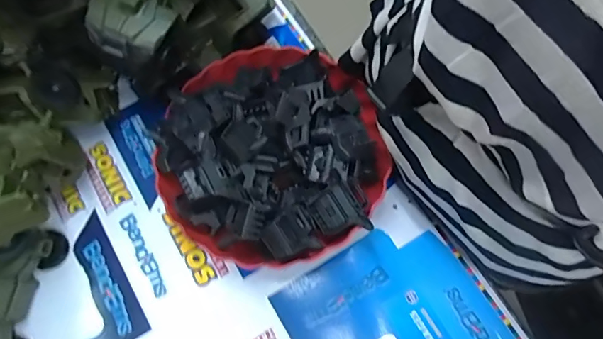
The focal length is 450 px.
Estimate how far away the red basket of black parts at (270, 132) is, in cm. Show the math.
Endpoints: (153, 156), (391, 158)
Physical size ≈ 25.7 cm
Size in the image = √((391 - 153)² + (158 - 156)²) = 238 px
Depth = focal length · physical size / size in the image = 450 · 25.7 / 238 = 48.6 cm
